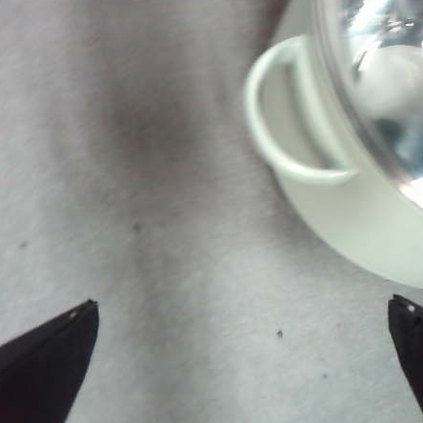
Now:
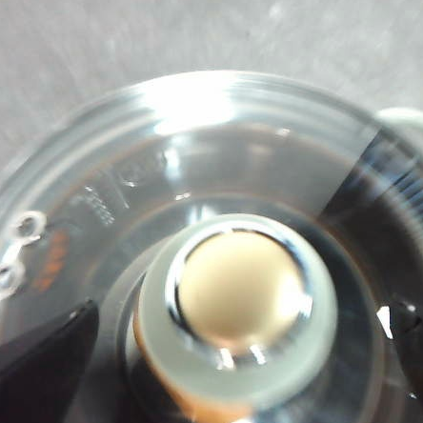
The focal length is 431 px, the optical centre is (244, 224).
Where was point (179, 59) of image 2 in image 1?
out of view
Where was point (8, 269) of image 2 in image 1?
out of view
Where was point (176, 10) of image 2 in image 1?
out of view
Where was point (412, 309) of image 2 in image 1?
on the gripper
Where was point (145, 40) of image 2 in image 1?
out of view
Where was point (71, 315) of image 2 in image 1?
on the gripper
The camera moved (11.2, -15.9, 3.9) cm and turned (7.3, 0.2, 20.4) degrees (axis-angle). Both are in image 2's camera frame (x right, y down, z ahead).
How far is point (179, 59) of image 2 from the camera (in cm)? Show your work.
Same point in image 1: out of view, so can't triangulate
Estimated depth ~ 40.2 cm
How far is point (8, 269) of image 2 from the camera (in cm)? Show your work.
Same point in image 1: out of view, so can't triangulate
Estimated depth ~ 20.2 cm
